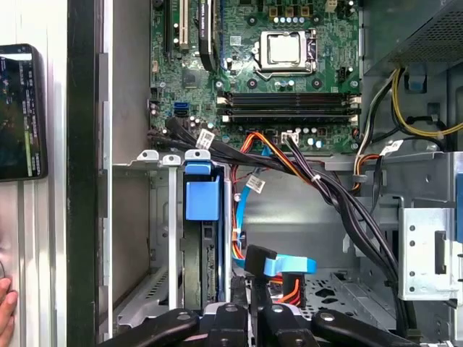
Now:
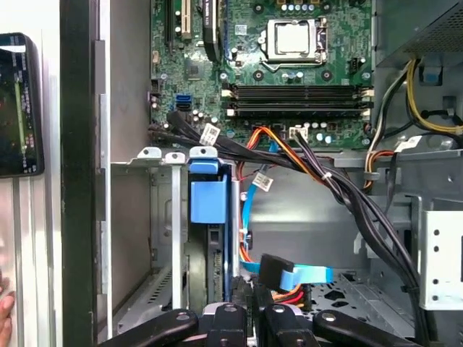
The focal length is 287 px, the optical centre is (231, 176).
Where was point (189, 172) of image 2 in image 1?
[184, 173]
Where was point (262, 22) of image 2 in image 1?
[256, 33]
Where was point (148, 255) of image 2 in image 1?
[147, 255]
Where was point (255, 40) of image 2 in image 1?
[249, 51]
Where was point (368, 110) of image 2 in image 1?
[356, 116]
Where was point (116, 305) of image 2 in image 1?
[116, 300]
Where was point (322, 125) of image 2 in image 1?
[312, 130]
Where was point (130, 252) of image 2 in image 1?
[130, 251]
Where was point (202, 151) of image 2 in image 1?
[197, 154]
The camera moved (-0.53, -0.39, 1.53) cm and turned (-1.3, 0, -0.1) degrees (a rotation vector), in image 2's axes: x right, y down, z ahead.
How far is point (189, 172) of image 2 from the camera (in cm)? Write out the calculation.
Match in image 1: (184, 173)
Lens distortion: small
Corrected for the turn = (184, 173) rotated by (1.3, 0, 0.1) degrees = (184, 166)
Parallax in y = 166 - 172 = -6 px, too small to triangulate
Depth ≈ 18.4 cm
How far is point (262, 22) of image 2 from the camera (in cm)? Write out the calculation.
Match in image 1: (256, 33)
Lens distortion: small
Corrected for the turn = (256, 33) rotated by (1.3, 0, 0.1) degrees = (257, 25)
Parallax in x = 257 - 262 = -5 px, too small to triangulate
Depth ≈ 31.5 cm
